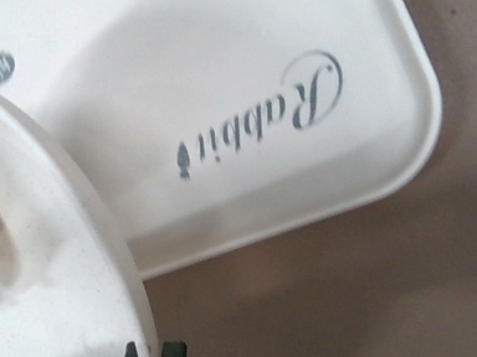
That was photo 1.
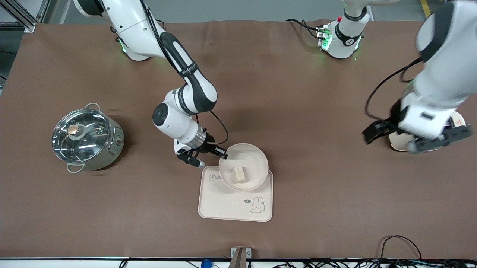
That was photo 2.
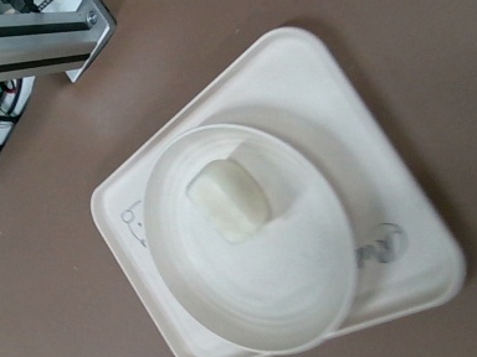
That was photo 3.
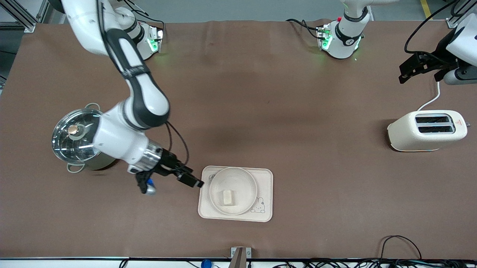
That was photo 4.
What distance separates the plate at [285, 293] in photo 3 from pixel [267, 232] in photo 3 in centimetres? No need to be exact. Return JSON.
{"answer_cm": 6}
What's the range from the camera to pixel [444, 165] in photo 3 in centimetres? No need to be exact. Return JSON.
{"answer_cm": 32}
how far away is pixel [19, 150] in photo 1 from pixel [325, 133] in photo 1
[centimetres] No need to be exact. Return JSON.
{"answer_cm": 11}
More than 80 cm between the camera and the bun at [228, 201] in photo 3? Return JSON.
{"answer": false}
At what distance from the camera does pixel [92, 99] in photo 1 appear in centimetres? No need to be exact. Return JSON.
{"answer_cm": 24}
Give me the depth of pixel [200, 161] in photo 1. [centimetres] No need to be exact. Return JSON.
{"answer_cm": 22}
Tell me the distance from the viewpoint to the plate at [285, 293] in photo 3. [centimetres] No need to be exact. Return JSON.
{"answer_cm": 40}
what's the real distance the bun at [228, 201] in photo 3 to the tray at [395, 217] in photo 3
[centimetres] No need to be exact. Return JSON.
{"answer_cm": 13}
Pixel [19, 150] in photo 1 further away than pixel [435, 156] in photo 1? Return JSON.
{"answer": false}
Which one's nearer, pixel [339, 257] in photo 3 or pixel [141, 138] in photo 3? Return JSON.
{"answer": "pixel [339, 257] in photo 3"}
